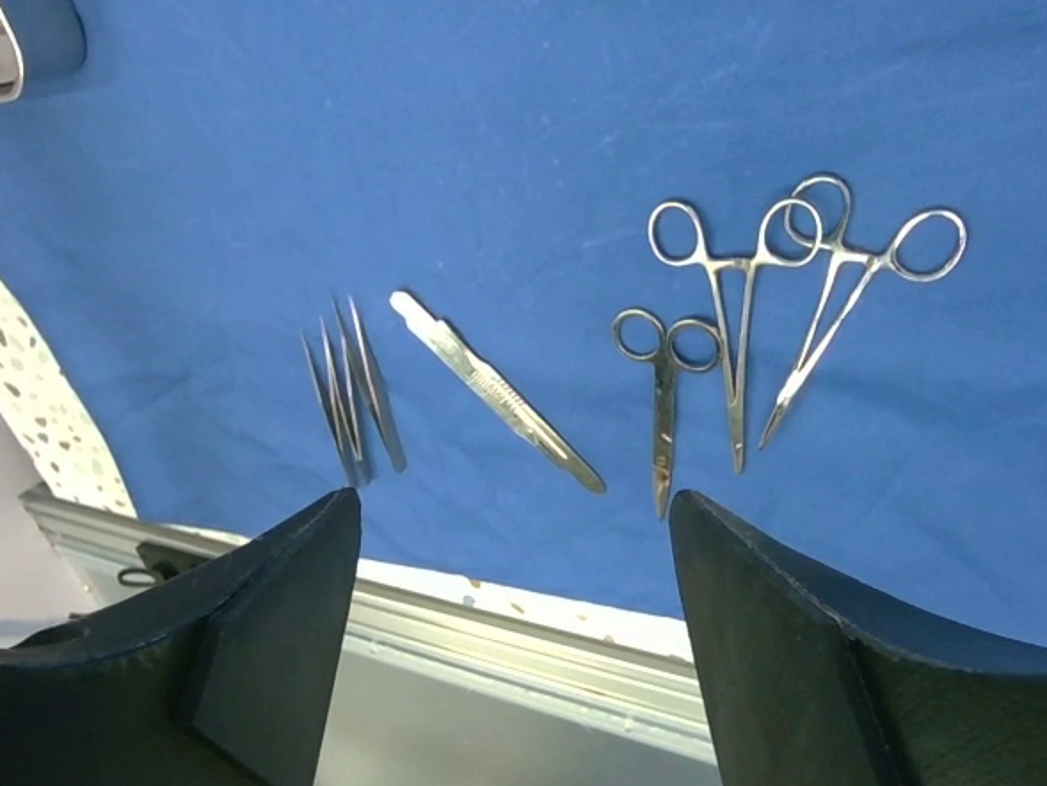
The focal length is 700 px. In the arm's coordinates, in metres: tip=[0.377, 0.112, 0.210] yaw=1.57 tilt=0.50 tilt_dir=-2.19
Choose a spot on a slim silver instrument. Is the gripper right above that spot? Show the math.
Slim silver instrument: pixel (438, 333)
Going straight down, the gripper lands at: (705, 225)
Gap right in the image ≈ -0.135 m
Gap up in the image ≈ -0.078 m
Image right, in the arm's axes = (cos(yaw), sin(yaw)) = (cos(1.57), sin(1.57)) = (0.001, 1.000)
Image up, in the arm's axes = (-sin(yaw), cos(yaw)) = (-1.000, 0.001)
Move = gap right × image right + gap up × image up = -0.135 × (0.001, 1.000) + (-0.078) × (-1.000, 0.001) = (0.078, -0.135) m
Goal = tip + move = (0.377, 0.112) + (0.078, -0.135) = (0.455, -0.023) m
Length of the move = √(0.078² + (-0.135)²) = 0.156 m
Lined up (within 0.02 m)? 0.156 ≥ 0.02, so no
